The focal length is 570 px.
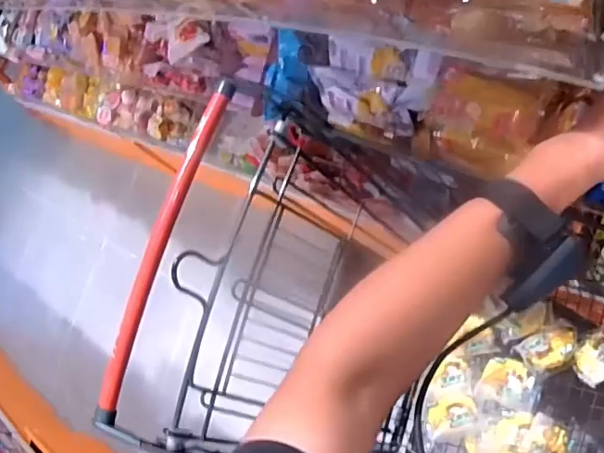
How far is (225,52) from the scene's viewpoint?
1123 mm

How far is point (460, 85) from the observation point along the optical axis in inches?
29.24

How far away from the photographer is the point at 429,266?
13.80 inches

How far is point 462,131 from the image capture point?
0.752m

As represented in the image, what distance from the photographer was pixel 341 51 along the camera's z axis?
0.930 metres

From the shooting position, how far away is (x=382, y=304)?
339mm

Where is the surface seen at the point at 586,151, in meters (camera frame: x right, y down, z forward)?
(0.198, -0.055, 0.365)

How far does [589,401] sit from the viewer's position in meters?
1.359

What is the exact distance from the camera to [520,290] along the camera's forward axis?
0.381m

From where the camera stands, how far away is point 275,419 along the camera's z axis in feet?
0.976
